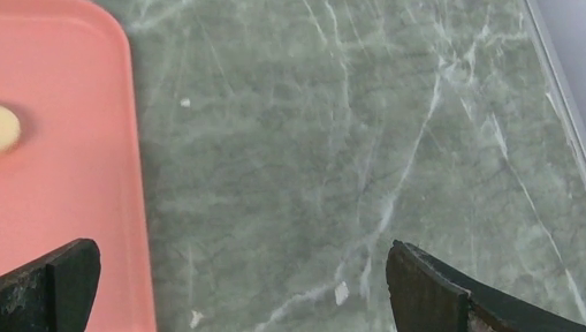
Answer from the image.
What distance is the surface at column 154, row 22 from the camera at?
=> About 11.4 in
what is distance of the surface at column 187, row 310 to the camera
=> About 9.3 in
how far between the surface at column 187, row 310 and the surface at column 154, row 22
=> About 6.5 in
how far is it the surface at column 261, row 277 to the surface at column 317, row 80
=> About 5.0 in
